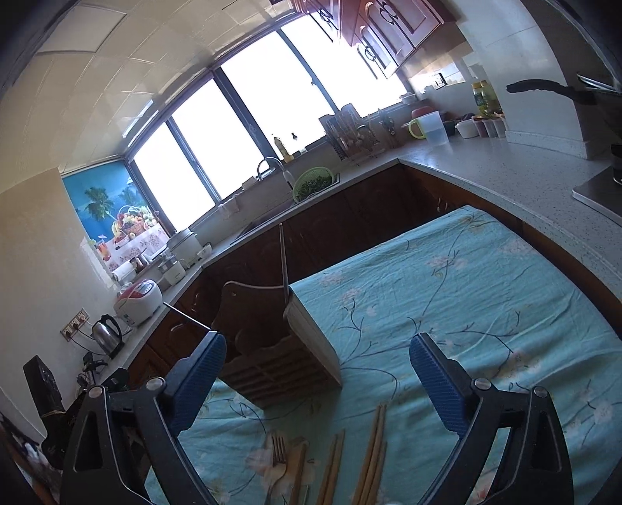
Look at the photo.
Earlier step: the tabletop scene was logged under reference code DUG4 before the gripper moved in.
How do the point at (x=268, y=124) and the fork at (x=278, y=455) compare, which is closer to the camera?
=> the fork at (x=278, y=455)
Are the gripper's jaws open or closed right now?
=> The jaws are open, with a wide gap between the two blue pads.
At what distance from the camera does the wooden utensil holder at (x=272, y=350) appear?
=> 25.9 cm
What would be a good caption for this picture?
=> Robot gripper over a kitchen table
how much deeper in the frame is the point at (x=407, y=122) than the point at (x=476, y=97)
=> 67.4 cm
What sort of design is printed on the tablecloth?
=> It has a pattern of pale blossoms on thin, dark branches.
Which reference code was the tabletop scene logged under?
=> The scene was logged under reference code DUG4.
